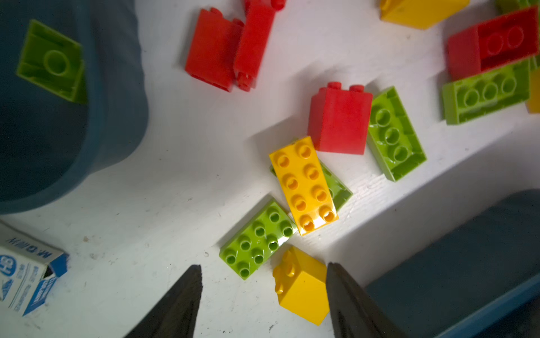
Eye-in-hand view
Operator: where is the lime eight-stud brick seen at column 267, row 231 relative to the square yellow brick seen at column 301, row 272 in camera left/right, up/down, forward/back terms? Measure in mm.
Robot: Left 25 mm / up 24 mm / forward 16 mm
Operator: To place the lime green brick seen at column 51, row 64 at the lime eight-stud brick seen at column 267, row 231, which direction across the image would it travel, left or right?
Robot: Right
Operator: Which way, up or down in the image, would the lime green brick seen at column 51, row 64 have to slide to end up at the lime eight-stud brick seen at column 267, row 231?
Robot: Down
